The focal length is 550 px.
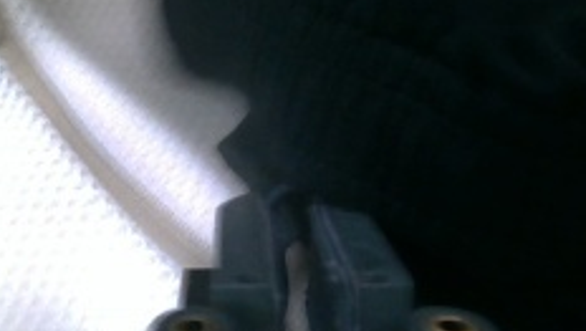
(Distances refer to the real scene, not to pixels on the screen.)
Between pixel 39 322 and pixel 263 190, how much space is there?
55 mm

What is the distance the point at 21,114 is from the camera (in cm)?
13.4

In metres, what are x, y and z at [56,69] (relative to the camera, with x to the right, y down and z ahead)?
(-0.062, -0.025, 0.141)

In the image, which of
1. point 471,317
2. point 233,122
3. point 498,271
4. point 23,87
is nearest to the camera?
point 471,317

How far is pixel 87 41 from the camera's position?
0.145m

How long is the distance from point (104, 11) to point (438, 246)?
10.9cm

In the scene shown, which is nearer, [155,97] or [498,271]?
[498,271]

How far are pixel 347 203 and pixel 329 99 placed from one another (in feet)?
0.059

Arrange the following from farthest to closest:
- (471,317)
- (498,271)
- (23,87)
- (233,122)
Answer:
(23,87) → (233,122) → (498,271) → (471,317)

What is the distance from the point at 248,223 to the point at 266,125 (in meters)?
0.019

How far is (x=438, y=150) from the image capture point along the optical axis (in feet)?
0.299

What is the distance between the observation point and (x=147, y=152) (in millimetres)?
128

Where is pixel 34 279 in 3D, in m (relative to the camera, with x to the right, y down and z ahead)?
(-0.056, 0.025, 0.113)

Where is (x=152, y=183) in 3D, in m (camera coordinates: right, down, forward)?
(-0.032, 0.004, 0.124)

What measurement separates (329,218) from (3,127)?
0.090 meters

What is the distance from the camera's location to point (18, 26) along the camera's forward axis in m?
0.145

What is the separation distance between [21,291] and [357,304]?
77mm

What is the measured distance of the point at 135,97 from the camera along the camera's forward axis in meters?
0.132

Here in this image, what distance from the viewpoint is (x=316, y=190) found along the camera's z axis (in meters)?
0.097

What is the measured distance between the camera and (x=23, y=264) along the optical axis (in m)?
0.115

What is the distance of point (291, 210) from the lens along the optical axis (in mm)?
99

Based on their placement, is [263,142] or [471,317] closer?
[471,317]
